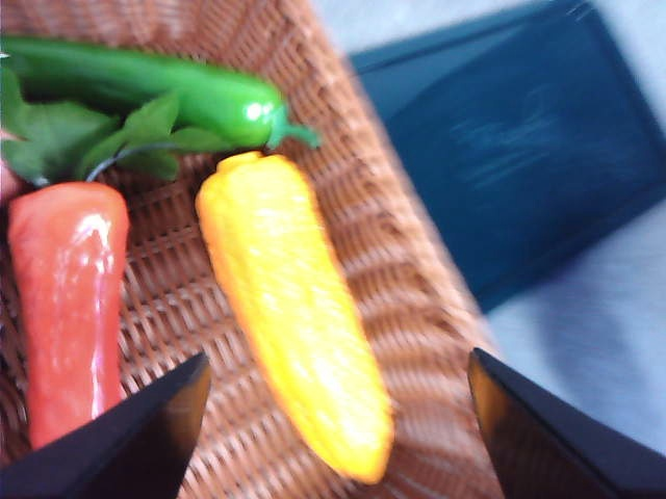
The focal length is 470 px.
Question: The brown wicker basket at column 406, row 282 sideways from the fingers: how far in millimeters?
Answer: 26 millimetres to the right

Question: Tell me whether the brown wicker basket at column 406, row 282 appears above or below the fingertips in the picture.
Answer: Above

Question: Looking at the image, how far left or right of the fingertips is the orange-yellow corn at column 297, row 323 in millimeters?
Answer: 18 millimetres to the left

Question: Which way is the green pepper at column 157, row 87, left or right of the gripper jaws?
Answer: Left

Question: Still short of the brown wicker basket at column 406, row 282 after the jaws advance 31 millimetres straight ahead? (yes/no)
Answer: Yes

